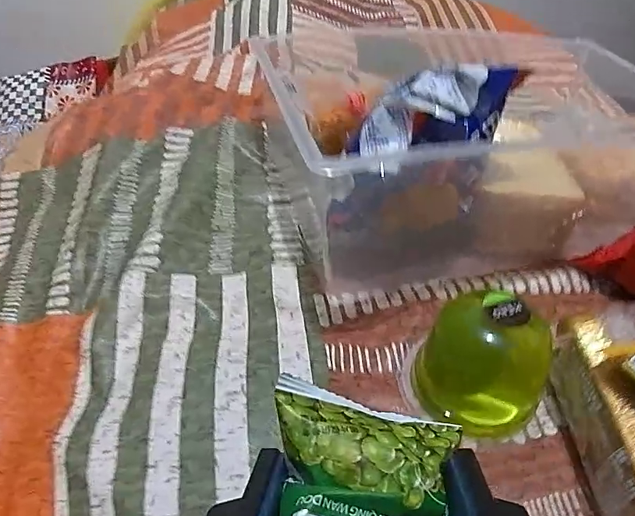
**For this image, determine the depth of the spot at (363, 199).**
7 inches

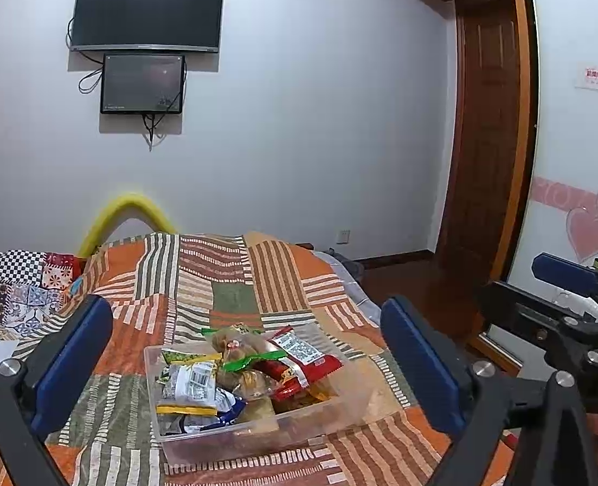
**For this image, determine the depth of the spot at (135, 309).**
24 inches

